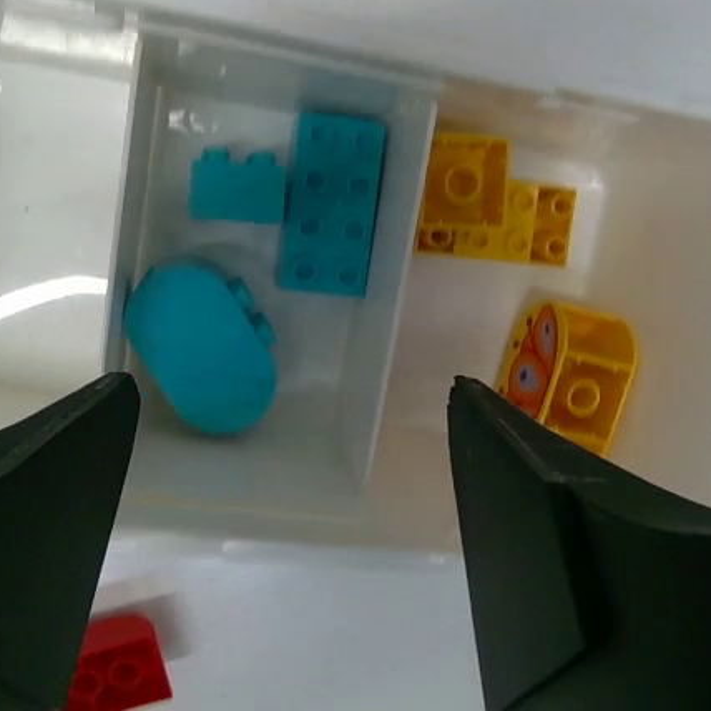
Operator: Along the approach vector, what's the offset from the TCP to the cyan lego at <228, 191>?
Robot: 8.8 cm
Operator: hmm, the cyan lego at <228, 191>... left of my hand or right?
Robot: Left
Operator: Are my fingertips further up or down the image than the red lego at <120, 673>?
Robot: Up
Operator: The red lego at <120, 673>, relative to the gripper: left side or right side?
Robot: Left
